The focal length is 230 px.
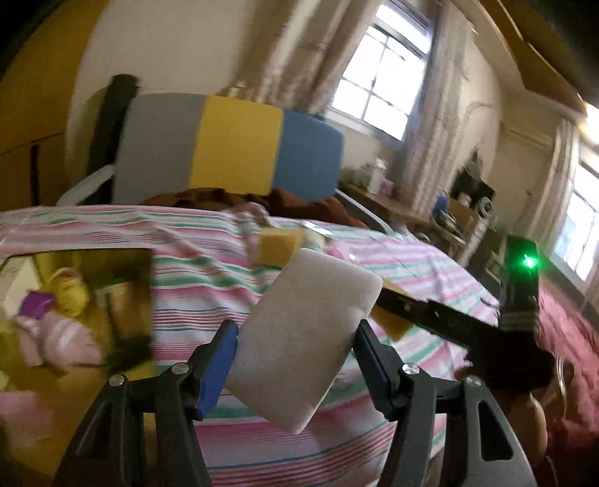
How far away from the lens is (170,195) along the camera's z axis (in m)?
0.684

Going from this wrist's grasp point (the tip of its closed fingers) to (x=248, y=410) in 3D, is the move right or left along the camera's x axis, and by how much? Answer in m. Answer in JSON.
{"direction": "left", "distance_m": 0.041}

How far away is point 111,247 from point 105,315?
177 millimetres

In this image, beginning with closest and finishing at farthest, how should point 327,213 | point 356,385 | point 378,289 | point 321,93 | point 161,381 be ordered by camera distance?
point 161,381 < point 378,289 < point 356,385 < point 327,213 < point 321,93

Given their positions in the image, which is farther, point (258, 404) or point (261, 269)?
point (261, 269)

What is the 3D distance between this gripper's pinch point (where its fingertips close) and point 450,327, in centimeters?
11.9

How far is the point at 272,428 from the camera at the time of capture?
16.4 centimetres

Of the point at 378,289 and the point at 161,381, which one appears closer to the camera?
the point at 161,381

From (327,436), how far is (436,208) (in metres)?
2.250

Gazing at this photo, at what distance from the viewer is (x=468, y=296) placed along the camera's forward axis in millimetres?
550

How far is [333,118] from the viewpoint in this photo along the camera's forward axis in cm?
131.6

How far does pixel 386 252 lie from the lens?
61.2 centimetres

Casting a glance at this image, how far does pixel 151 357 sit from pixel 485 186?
124.73 inches

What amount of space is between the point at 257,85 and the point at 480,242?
2.745 meters

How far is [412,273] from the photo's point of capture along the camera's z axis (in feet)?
1.822

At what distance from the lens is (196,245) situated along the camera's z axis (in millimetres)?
371

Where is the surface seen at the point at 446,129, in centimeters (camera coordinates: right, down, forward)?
(121.2, -105.7, 131.3)

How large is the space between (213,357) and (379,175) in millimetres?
1526

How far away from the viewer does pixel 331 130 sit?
3.572 ft

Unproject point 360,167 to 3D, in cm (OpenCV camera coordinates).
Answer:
(47.9, -68.3, 153.1)

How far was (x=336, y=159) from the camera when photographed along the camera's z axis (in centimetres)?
114.5

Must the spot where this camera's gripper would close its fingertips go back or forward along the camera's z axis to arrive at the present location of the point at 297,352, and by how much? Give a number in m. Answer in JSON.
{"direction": "back", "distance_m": 0.024}

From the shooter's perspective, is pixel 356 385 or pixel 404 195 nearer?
pixel 356 385

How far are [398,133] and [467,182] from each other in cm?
114.7

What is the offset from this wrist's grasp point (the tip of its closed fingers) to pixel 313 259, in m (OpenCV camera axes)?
(0.012, -0.036, 0.012)

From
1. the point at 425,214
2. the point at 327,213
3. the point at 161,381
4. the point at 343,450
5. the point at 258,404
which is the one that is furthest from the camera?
the point at 425,214

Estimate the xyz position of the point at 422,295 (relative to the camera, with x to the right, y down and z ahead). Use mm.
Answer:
(297, 78, 470)
